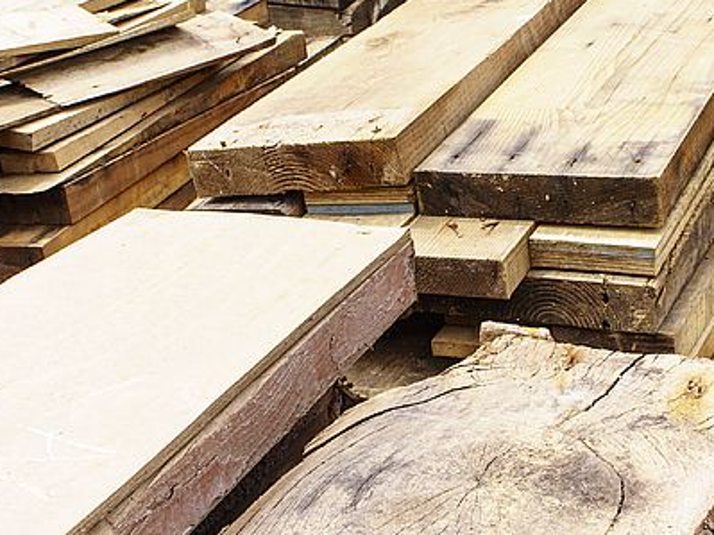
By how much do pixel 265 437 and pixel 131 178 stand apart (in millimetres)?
2056

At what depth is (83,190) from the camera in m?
3.34

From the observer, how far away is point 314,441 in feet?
5.81

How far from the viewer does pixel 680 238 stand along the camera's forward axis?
2431mm

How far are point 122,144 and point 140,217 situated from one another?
1502 mm

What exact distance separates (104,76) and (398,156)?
133 cm

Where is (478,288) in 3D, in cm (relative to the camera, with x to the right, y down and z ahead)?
(21, 4, 234)

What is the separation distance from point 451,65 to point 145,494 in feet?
5.39

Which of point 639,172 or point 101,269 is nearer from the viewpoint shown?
point 101,269

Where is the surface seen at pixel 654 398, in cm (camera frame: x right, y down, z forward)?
(37, 16, 171)

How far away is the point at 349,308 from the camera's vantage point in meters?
1.75

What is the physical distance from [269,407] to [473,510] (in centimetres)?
26

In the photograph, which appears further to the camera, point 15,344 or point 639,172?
point 639,172

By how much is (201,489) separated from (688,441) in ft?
1.89

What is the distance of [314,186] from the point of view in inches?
99.8

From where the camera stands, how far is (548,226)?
243 centimetres

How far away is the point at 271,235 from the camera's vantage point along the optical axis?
1.88 meters

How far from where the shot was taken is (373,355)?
2633 millimetres

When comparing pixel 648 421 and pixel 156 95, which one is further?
pixel 156 95

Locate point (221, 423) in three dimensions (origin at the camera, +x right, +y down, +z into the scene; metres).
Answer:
(-0.15, 0.17, 1.50)

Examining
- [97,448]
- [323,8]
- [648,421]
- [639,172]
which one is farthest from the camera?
[323,8]

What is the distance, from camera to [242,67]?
3963 mm

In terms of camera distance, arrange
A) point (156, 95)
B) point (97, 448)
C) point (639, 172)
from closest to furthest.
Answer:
point (97, 448) < point (639, 172) < point (156, 95)
